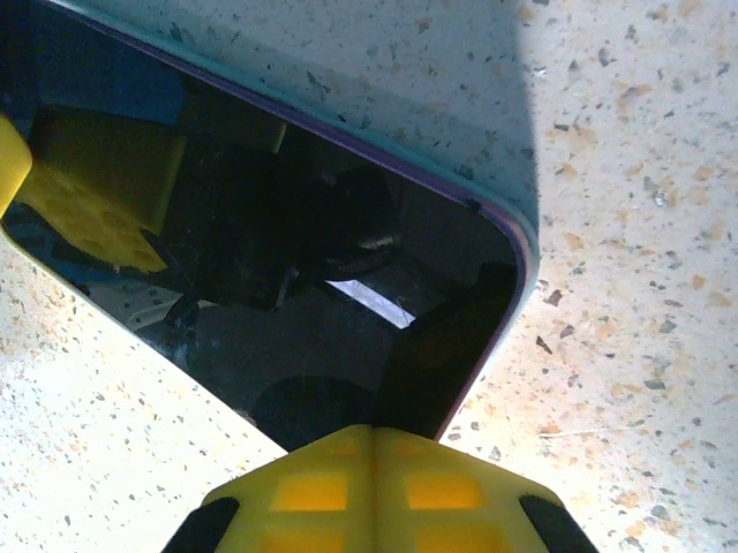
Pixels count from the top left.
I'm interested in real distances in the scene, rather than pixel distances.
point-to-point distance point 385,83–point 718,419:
3.5 inches
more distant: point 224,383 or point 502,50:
Point 224,383
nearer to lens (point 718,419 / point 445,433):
Point 718,419
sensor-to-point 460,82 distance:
3.3 inches
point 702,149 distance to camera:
2.9 inches
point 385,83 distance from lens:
3.6 inches
